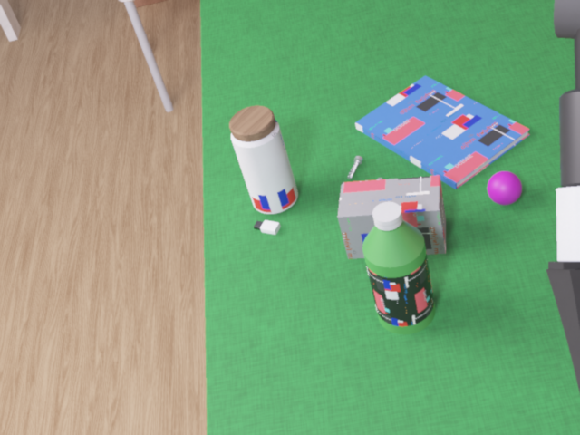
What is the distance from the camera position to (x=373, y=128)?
1315mm

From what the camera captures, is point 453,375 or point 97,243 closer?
point 453,375

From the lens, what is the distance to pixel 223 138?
1.391 meters

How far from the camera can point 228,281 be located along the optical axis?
1.173 meters

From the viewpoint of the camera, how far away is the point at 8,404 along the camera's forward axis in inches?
92.62

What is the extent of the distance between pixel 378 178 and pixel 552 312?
0.321 meters

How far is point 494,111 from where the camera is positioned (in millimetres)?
1283

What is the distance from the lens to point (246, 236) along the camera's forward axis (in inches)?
48.24

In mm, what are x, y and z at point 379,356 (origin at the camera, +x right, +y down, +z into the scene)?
(101, 157, 1038)

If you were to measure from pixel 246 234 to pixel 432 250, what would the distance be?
0.839 ft

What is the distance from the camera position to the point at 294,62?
1494 mm

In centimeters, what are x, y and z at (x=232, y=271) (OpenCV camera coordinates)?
(-7.4, 6.9, 118.5)

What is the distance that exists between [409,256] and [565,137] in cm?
30.3

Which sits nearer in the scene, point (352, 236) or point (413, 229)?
point (413, 229)

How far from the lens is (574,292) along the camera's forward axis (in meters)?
0.678

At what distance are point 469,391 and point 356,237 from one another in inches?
9.57

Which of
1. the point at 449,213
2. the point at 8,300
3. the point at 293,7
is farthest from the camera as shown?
the point at 8,300
